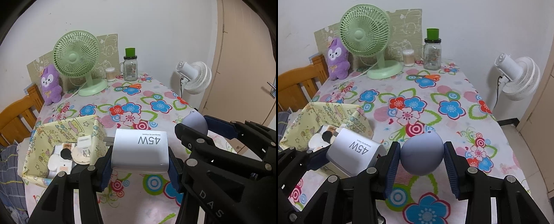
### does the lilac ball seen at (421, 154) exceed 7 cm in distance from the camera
Yes

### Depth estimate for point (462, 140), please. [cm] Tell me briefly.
Close to 29.5 cm.

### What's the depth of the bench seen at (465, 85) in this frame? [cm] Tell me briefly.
Roughly 46.9 cm from the viewpoint.

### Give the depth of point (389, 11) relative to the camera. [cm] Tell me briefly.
It's about 48.2 cm away.

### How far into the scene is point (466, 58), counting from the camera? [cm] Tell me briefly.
I'd estimate 67.7 cm.

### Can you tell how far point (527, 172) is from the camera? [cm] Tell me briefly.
It's 78.4 cm away.

